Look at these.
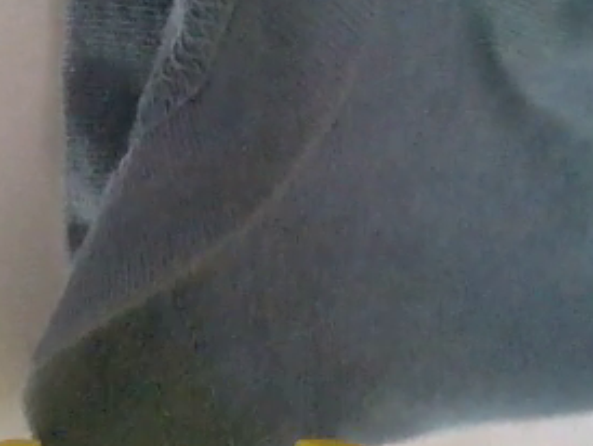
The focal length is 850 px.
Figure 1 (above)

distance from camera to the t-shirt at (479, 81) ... 0.106 m
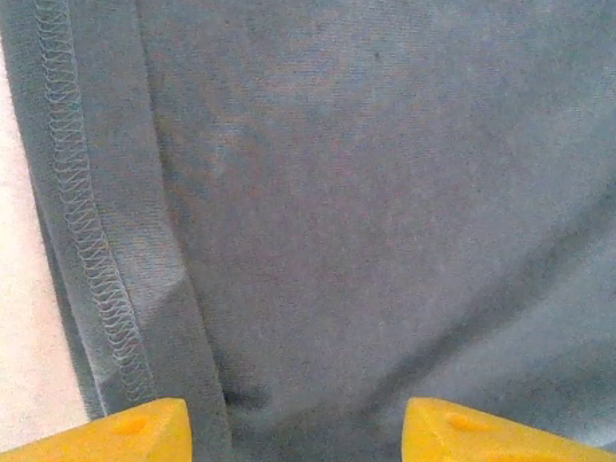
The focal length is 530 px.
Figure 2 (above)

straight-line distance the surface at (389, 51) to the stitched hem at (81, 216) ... 0.085 m
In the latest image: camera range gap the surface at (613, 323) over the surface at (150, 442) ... 0.091 m
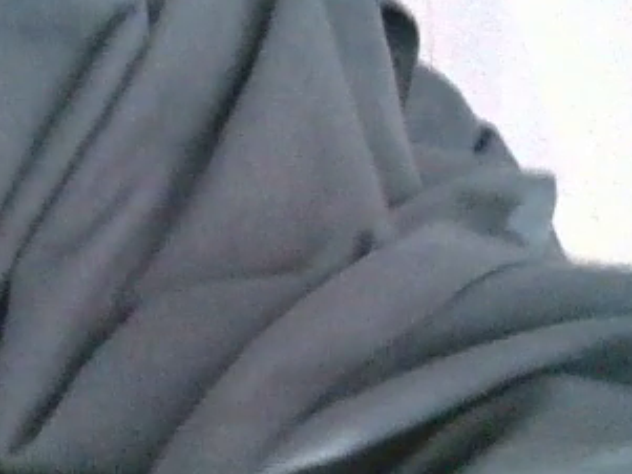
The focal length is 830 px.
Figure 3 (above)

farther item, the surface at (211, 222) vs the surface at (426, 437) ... The surface at (211, 222)
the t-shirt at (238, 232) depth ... 0.176 m
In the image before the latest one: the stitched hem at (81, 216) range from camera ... 0.115 m
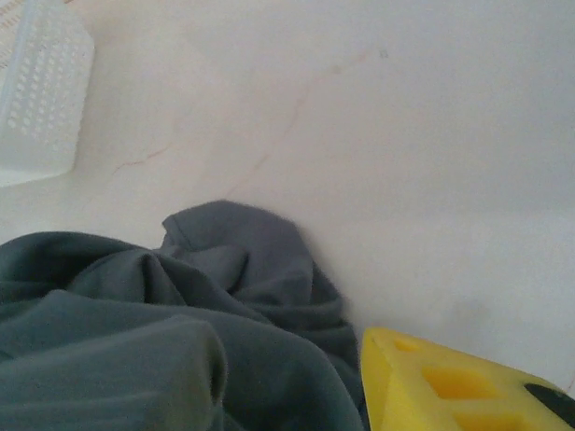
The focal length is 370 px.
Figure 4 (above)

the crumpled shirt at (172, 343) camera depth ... 0.080 m
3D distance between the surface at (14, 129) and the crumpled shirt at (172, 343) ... 0.378 m
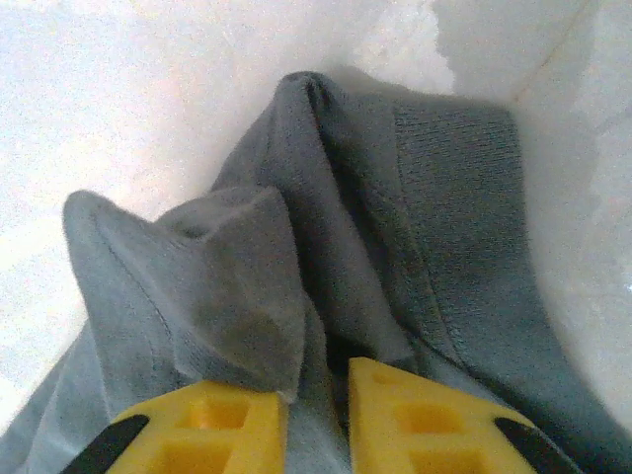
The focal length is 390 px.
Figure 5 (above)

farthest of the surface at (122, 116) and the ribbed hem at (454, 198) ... The surface at (122, 116)
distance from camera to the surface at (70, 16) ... 0.115 m
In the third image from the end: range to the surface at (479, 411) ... 0.124 m
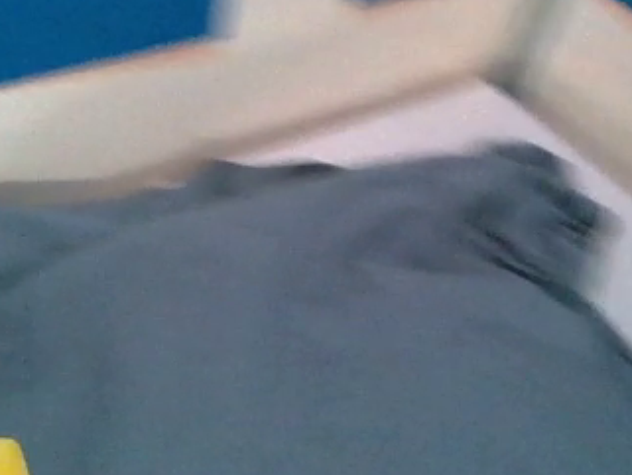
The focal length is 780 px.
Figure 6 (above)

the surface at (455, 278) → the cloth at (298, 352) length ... 0.152 m
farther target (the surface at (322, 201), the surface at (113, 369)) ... The surface at (322, 201)
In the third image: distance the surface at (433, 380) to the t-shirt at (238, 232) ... 0.066 m
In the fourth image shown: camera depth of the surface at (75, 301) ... 0.150 m
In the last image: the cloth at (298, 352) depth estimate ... 0.548 m
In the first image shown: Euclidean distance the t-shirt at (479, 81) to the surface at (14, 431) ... 0.071 m
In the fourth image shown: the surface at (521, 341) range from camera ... 0.215 m
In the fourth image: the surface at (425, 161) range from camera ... 0.264 m
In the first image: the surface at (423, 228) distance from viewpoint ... 0.111 m
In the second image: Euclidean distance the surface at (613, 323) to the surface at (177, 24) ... 0.152 m
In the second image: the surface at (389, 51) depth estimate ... 0.134 m
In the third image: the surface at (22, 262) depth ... 0.160 m
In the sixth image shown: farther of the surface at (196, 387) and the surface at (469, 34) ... The surface at (469, 34)
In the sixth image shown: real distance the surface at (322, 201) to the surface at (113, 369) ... 0.227 m
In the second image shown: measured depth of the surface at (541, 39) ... 0.146 m
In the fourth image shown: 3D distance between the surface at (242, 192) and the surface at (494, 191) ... 0.195 m
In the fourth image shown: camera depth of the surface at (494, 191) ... 0.240 m
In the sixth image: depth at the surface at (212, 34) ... 0.563 m
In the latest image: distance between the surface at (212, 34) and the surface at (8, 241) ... 0.204 m
